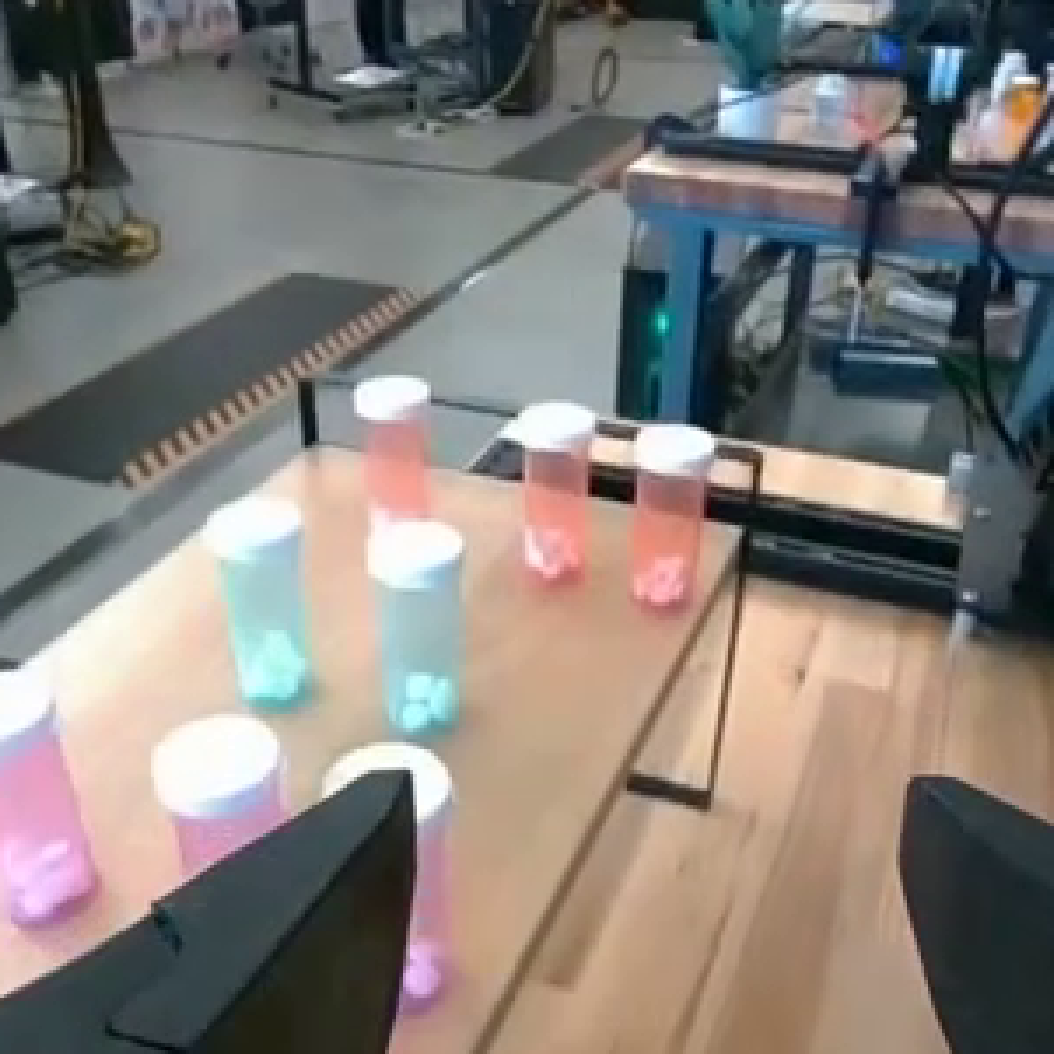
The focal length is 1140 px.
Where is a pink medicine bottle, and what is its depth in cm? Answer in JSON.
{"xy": [677, 449], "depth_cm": 37.8}
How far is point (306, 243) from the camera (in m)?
4.061
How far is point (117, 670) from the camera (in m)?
0.367
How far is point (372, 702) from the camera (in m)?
0.353
